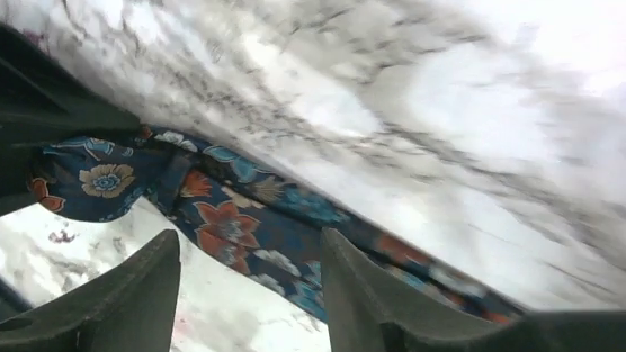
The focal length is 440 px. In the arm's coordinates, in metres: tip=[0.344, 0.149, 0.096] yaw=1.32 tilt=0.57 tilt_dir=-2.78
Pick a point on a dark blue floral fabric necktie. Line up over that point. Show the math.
Dark blue floral fabric necktie: at (255, 219)
Going straight down, the gripper lands at: (313, 155)
Error right in the image ≈ -0.027 m
Error up in the image ≈ -0.036 m
Image right, in the arm's axes = (cos(yaw), sin(yaw)) = (cos(1.32), sin(1.32)) = (0.248, 0.969)
Image up, in the arm's axes = (-sin(yaw), cos(yaw)) = (-0.969, 0.248)
Move = error right · image right + error up · image up = -0.027 · (0.248, 0.969) + (-0.036) · (-0.969, 0.248) = (0.028, -0.035) m
Target = tip + move = (0.344, 0.149) + (0.028, -0.035) = (0.372, 0.114) m
Length of the move = √(0.028² + (-0.035)²) = 0.045 m
Already lined up (within 0.02 m)? 0.045 ≥ 0.02, so no
